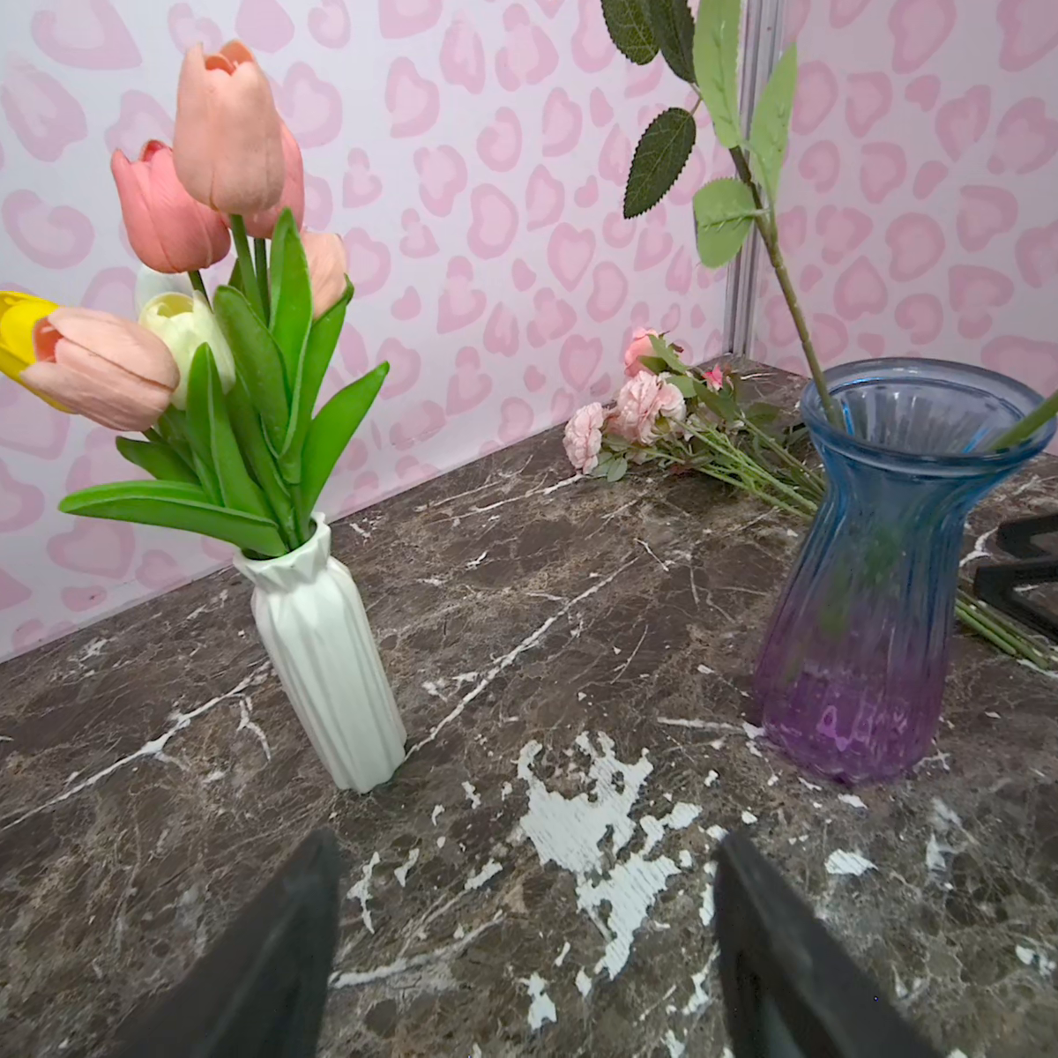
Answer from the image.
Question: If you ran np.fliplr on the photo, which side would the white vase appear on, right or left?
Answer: right

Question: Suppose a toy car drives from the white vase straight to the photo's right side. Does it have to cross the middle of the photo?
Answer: yes

